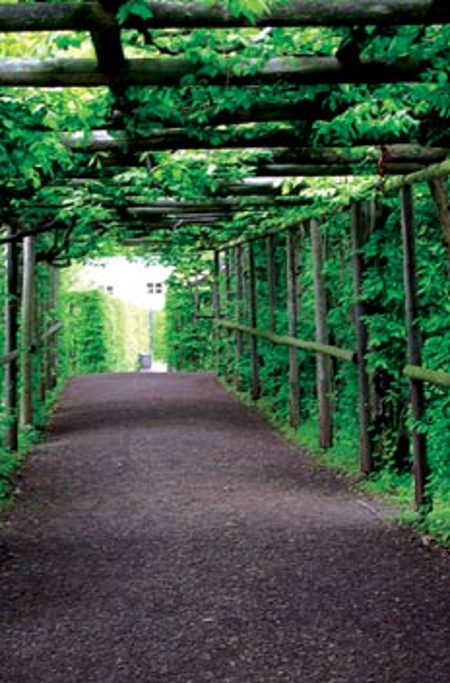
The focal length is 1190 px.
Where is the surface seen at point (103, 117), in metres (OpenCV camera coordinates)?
(-0.81, -1.49, 7.87)

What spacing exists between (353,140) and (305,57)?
7.06 ft

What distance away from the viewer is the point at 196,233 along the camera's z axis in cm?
2228

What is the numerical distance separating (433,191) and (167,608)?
4364 mm

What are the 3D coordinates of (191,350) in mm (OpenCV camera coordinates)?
(-1008, 256, 35213)

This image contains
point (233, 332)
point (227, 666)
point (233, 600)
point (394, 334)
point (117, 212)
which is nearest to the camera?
point (227, 666)

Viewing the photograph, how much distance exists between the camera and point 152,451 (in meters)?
13.8

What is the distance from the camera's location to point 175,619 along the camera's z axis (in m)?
6.49

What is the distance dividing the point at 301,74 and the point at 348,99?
39.6 inches

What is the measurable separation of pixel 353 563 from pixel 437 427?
1.41 m

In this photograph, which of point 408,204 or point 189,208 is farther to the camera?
point 189,208

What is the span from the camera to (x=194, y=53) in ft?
19.1

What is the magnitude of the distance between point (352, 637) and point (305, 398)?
1062cm

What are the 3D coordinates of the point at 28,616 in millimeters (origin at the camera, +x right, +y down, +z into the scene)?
(-1114, 1552, 6712)

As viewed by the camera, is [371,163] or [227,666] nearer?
[227,666]

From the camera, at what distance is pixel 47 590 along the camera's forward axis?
23.9 ft

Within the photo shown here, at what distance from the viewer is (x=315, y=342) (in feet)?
46.5

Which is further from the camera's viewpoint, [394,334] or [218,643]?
[394,334]

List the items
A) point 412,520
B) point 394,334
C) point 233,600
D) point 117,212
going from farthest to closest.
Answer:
point 117,212 > point 394,334 > point 412,520 > point 233,600

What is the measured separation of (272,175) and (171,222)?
797 cm

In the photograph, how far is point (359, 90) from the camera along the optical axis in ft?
23.0

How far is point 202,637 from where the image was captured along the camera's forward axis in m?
6.13

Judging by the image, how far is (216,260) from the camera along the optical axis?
94.0ft
